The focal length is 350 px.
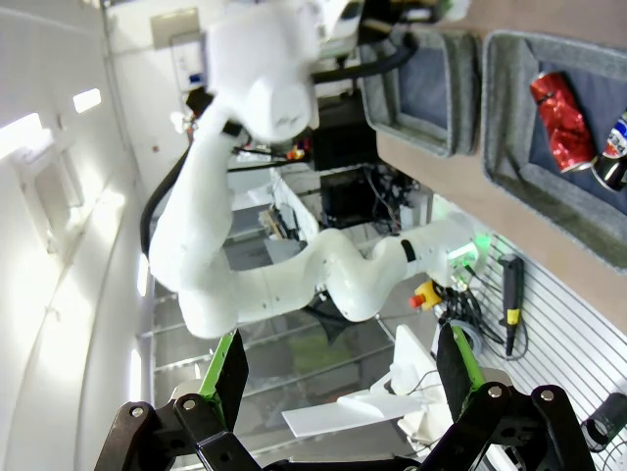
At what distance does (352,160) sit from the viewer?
1.953m

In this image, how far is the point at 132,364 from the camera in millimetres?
3076

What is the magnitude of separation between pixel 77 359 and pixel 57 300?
0.432 m

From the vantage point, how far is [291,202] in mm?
2410

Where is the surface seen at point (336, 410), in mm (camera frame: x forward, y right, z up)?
(1080, 80, -535)

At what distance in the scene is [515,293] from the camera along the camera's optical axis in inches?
28.27

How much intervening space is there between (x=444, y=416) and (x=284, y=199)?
1893mm

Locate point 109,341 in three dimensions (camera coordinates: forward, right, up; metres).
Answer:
(2.709, -1.760, -0.842)

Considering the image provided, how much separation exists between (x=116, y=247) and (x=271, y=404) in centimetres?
242.4

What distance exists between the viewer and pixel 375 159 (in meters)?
2.035

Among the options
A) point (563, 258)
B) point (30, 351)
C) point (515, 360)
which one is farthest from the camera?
point (30, 351)

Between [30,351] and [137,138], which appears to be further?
[137,138]

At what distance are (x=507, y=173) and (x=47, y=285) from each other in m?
2.552

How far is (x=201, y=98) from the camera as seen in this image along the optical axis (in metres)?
5.028

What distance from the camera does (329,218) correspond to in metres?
2.919

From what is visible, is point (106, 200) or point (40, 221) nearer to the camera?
point (40, 221)

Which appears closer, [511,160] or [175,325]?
[511,160]

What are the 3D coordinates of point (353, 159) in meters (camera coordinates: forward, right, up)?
(1.959, 0.231, 0.475)

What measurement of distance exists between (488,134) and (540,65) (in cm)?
13.2

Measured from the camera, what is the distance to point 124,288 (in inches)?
140.43

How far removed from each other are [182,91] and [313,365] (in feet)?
15.173

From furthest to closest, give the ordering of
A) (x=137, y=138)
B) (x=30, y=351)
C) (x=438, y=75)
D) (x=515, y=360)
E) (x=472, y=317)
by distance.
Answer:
(x=137, y=138) → (x=30, y=351) → (x=472, y=317) → (x=515, y=360) → (x=438, y=75)

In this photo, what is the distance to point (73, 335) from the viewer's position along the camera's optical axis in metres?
2.106
